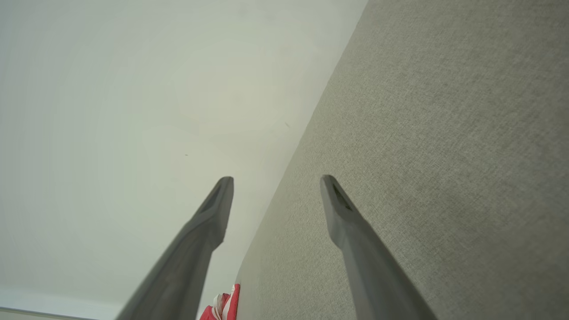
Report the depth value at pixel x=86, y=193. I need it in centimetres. around 68.7 cm
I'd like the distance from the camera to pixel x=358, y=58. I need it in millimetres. around 304 mm
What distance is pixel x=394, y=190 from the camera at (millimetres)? around 181 mm
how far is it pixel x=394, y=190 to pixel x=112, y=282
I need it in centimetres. around 128.2 cm
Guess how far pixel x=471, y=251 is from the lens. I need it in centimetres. around 12.0 cm
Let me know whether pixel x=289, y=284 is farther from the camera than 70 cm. no
